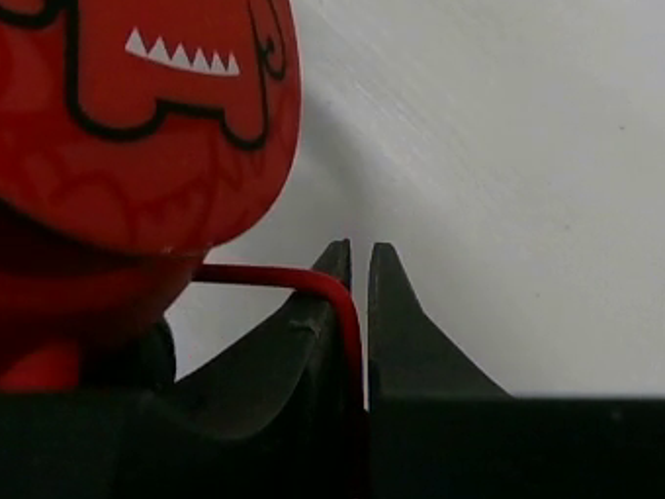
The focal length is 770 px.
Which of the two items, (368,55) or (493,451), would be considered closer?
(493,451)

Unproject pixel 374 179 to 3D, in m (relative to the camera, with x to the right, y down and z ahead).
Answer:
(0.015, -0.025, 0.267)

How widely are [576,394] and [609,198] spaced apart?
2.66 inches

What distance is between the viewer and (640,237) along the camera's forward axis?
25.9cm

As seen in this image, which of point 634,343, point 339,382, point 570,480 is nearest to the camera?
point 570,480

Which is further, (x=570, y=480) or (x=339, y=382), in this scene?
(x=339, y=382)

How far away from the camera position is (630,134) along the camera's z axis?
0.861 feet

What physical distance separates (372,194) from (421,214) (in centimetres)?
1.8

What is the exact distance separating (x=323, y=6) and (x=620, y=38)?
0.109 m

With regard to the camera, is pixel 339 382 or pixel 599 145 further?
pixel 599 145

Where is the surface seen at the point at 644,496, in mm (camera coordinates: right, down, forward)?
(13, 10, 31)

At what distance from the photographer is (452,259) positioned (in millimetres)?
263

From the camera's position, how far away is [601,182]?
0.859ft

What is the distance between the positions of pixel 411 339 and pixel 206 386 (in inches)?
1.06

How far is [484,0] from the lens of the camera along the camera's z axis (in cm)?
27.0

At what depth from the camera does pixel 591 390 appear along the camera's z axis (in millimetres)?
257

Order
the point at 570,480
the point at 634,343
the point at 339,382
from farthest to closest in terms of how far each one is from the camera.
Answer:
1. the point at 634,343
2. the point at 339,382
3. the point at 570,480

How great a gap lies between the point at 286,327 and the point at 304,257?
6.43 inches

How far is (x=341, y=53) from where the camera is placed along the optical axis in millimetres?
271

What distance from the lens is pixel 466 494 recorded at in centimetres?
3.2

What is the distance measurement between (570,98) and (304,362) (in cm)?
20.7

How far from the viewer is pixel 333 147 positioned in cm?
26.8

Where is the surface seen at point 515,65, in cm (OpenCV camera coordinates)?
(6.6, -6.6, 26.7)
